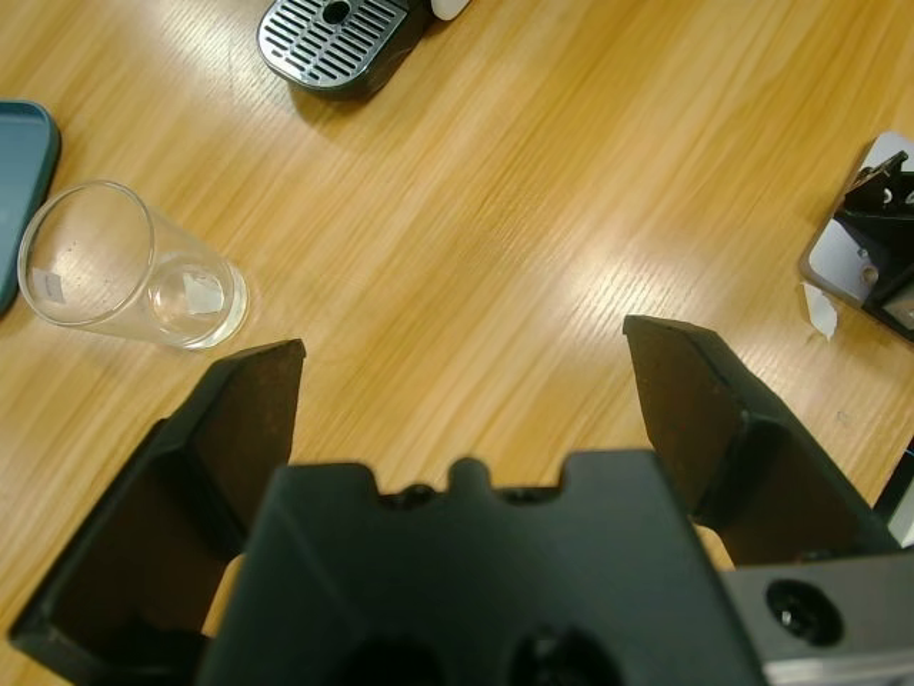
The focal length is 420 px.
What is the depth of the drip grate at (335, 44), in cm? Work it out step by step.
Physical size ≈ 8.2 cm
Opposite edges: (259, 44), (384, 44)
Size in the image = 384 - 259 = 125 px
Distance from the camera = focal length * physical size / size in the image = 420 * 8.2 / 125 = 27.6 cm
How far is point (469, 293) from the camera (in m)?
0.27
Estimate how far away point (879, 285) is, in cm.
23.9
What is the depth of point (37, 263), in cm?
20.4
